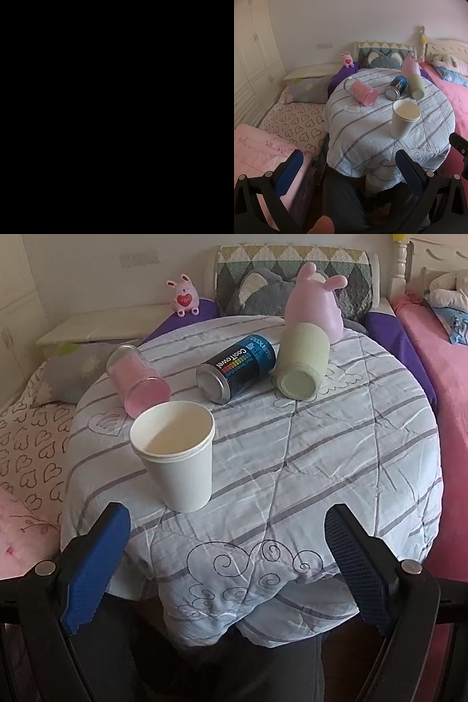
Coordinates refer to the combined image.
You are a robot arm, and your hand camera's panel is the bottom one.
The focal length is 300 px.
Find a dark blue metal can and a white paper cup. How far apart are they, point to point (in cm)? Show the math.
Dark blue metal can: at (236, 367), depth ≈ 38.6 cm
White paper cup: at (178, 453), depth ≈ 22.4 cm
Offset across the image ≈ 11.0 cm
Depth offset = 38.6 - 22.4 = 16.2 cm
Distance = √(offset across the image² + depth offset²) = √(11.0² + 16.2²) = 19.6 cm
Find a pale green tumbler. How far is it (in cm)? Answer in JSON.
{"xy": [302, 364], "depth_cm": 36.3}
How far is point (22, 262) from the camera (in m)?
1.45
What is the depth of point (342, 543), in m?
0.10
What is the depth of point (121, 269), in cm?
144.6
